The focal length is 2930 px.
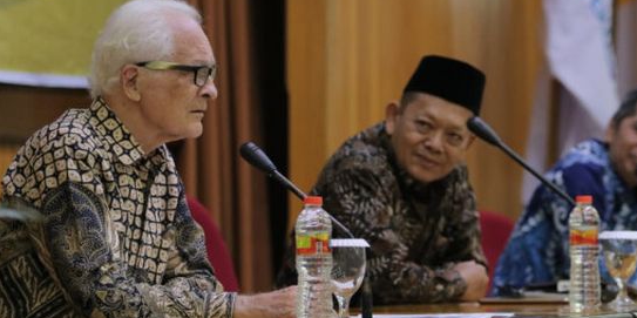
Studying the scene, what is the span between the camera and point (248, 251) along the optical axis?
9.12 meters

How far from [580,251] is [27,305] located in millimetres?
1635

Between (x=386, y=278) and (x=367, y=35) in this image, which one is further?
(x=367, y=35)

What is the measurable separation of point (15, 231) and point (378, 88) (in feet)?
14.1

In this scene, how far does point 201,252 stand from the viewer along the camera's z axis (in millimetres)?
6082

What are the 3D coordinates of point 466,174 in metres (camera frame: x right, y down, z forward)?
(0.41, 0.04, 8.12)

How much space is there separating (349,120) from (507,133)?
173 centimetres

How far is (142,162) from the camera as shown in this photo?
19.0ft

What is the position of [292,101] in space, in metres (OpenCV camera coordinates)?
(-0.08, -0.18, 9.29)

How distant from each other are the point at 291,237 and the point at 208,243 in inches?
11.3

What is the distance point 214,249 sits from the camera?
7.23 metres

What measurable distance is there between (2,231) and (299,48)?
390 cm

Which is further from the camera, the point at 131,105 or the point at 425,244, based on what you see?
the point at 425,244

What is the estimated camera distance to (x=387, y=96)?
9.72 metres

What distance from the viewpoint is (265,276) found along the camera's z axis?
30.8 ft

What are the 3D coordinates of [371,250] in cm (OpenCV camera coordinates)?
(13, 23, 731)

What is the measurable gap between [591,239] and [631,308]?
384mm

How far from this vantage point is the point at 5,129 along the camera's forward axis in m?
8.08

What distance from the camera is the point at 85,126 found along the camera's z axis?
5.60m

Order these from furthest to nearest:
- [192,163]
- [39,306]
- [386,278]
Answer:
[192,163]
[386,278]
[39,306]

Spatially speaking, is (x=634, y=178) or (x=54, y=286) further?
(x=634, y=178)

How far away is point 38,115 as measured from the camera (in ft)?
27.0

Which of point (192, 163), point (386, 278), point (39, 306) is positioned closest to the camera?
point (39, 306)
